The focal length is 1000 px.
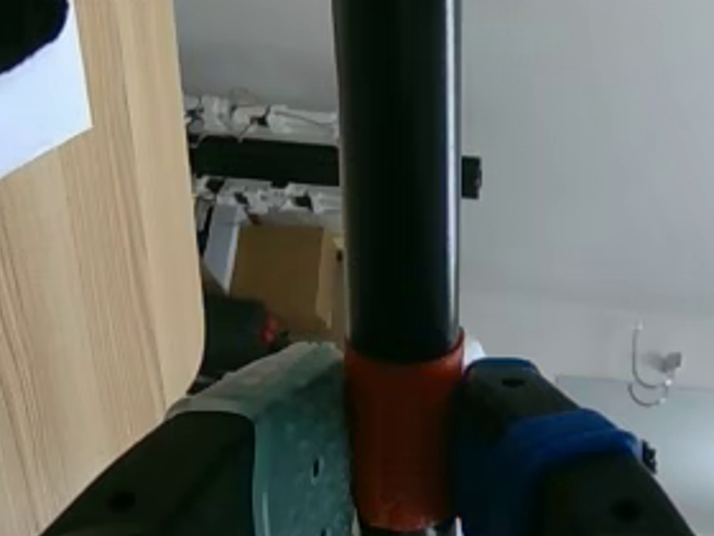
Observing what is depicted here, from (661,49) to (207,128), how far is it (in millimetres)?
858

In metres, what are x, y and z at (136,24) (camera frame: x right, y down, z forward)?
(-0.124, -0.139, 0.612)

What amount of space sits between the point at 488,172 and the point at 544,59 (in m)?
0.41

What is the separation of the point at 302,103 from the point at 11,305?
156.7 cm

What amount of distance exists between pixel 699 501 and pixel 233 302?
4.172 ft

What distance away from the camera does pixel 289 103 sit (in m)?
2.04

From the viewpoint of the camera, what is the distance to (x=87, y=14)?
0.56 metres

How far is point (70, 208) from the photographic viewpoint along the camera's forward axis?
556 mm

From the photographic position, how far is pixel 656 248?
2.32 metres

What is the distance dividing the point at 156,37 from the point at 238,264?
190.6 cm

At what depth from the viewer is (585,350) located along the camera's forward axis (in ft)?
8.62

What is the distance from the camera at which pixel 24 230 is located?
0.52 metres

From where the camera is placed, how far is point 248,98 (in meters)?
2.05

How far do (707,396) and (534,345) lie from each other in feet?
1.58

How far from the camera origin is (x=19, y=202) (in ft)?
1.67

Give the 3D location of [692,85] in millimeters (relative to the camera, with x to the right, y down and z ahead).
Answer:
(606, -331, 1776)

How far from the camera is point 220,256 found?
99.15 inches

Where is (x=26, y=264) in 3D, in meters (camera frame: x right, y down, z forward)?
(-0.160, -0.001, 0.519)
